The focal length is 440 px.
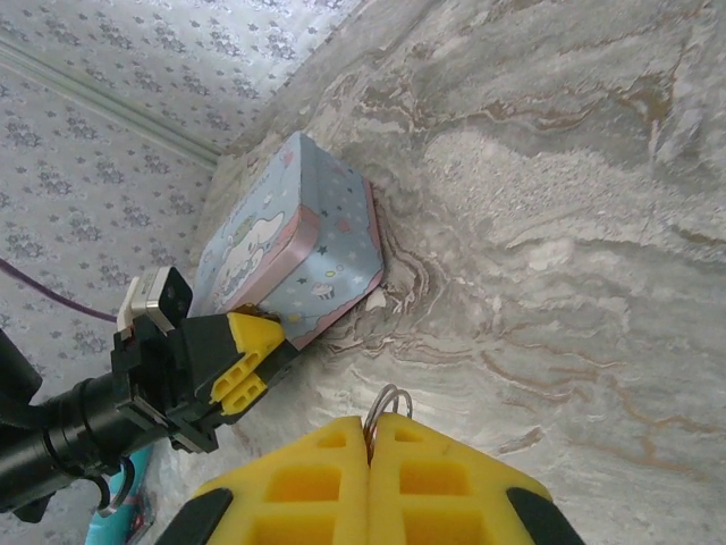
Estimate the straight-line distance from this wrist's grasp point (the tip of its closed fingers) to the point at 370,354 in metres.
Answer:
0.213

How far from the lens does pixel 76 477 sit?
27.6 centimetres

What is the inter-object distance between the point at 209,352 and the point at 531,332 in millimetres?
197

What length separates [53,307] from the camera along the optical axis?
26.51 inches

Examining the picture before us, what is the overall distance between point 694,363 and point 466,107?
8.84 inches

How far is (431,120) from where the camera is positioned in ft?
1.137

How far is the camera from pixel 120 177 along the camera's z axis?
30.96 inches

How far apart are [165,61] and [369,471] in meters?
0.812

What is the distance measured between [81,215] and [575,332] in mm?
785

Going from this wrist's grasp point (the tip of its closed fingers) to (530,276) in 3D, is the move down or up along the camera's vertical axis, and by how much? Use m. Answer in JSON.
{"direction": "up", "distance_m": 0.034}

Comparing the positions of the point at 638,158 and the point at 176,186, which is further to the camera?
the point at 176,186

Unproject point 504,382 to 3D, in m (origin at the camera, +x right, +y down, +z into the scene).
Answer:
(0.069, 0.054, 0.219)

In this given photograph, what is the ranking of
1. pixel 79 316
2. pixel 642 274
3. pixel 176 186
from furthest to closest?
pixel 176 186, pixel 79 316, pixel 642 274

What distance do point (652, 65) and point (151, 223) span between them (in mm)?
791

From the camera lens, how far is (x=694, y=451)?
15.3cm

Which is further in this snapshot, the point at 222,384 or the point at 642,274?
the point at 222,384

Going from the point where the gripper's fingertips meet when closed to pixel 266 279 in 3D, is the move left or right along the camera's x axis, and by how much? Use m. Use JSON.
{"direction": "left", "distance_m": 0.067}

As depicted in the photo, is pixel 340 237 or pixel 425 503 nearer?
pixel 425 503

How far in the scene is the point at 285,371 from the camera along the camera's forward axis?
1.037ft

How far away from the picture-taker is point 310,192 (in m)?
0.301

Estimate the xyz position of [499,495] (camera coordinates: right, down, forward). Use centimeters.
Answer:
(1.9, 3.1, 6.1)

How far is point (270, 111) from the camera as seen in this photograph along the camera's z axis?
2.295 feet

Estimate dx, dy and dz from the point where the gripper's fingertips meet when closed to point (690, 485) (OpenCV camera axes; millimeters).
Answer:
(111, 37, 57)

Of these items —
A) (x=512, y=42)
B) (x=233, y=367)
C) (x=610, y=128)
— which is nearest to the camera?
(x=610, y=128)

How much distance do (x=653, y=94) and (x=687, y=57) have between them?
20 millimetres

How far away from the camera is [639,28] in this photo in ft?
0.753

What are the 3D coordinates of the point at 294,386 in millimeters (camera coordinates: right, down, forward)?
(-58, 94, 367)
